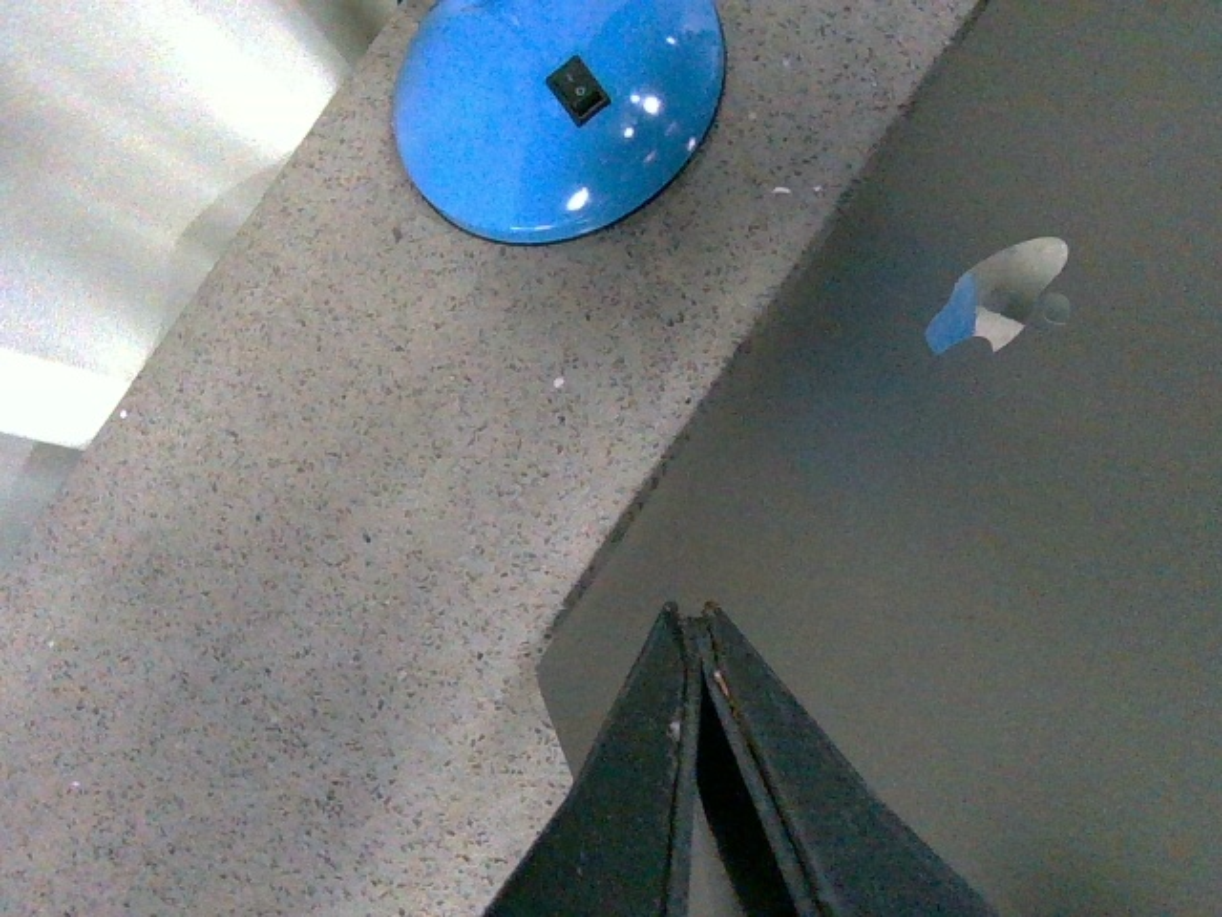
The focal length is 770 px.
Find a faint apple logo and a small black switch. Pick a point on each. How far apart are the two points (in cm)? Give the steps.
Faint apple logo: at (1003, 297), depth ~ 24.3 cm
Small black switch: at (575, 85), depth ~ 27.0 cm
Offset across the image ~ 16.1 cm
Depth offset = 27.0 - 24.3 = 2.7 cm
Total distance = sqrt(offset across the image**2 + depth offset**2) = sqrt(16.1**2 + 2.7**2) = 16.3 cm
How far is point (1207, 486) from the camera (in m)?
0.213
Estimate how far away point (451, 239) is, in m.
0.313
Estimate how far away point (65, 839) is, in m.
0.305
